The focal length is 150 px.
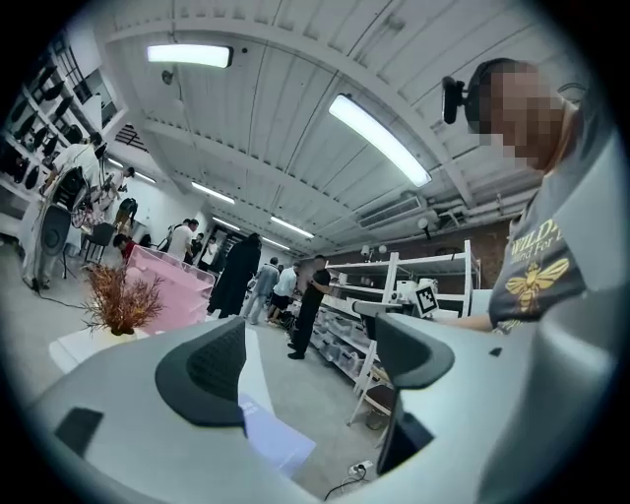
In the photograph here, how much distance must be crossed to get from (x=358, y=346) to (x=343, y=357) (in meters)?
0.30

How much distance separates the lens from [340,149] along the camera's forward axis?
168.7cm

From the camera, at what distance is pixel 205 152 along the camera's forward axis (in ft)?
7.53

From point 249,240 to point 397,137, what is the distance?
210.4 cm

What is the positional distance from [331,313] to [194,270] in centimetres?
245.9

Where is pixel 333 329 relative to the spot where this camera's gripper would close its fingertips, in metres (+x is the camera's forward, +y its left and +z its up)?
(2.351, -0.350, -1.395)

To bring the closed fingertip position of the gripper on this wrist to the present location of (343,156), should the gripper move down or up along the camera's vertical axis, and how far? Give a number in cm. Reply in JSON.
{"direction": "up", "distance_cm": 129.2}

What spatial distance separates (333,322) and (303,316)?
66.1 cm

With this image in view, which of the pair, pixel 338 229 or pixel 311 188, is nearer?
pixel 311 188

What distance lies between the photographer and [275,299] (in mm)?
3644

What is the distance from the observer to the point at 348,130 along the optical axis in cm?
140.3

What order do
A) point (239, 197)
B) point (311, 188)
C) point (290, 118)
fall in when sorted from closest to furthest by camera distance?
point (290, 118), point (311, 188), point (239, 197)

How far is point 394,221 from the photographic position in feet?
7.56

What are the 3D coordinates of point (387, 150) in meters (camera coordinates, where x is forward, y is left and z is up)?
(1.134, -0.679, 0.905)

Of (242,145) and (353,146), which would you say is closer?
(353,146)

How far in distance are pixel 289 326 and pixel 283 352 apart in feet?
4.26

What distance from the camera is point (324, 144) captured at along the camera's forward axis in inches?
66.30

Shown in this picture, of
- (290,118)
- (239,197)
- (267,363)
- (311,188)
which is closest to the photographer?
(290,118)

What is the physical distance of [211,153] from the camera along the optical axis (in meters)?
2.11

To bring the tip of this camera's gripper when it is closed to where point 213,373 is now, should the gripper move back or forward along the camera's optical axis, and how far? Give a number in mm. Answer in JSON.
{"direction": "back", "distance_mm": 65}

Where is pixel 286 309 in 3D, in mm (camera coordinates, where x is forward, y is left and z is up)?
(4035, 750, -1744)

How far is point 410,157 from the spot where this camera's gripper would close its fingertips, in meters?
1.60

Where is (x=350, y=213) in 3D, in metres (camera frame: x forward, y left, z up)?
(2.701, -0.707, 0.669)

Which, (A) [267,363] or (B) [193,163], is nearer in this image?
(A) [267,363]

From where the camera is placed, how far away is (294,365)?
188.5 centimetres

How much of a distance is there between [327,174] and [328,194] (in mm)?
486

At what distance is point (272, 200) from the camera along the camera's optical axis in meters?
3.50
